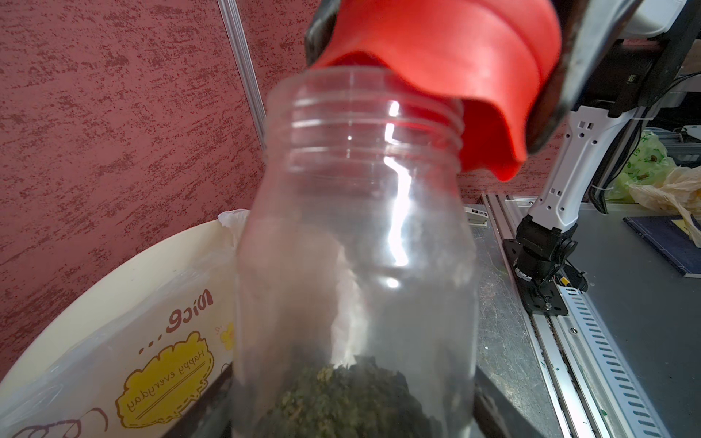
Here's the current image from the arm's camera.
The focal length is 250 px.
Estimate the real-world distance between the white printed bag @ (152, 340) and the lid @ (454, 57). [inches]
It comes to 12.7 inches.
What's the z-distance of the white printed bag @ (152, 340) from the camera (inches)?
I'd say 9.6 inches.
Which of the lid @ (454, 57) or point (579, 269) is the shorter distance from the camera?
It looks like the lid @ (454, 57) is nearer.
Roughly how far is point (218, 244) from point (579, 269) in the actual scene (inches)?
roughly 28.7 inches
